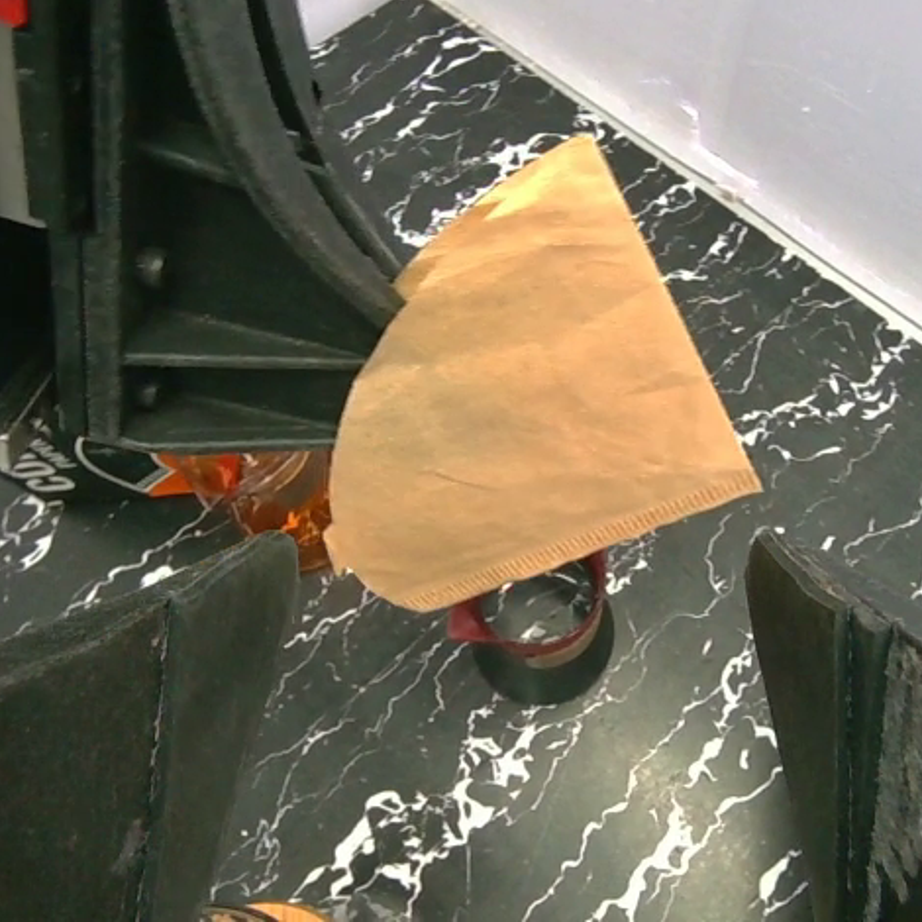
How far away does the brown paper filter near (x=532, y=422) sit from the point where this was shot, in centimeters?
About 17.3 centimeters.

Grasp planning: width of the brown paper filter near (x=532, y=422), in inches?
About 3.3 inches.

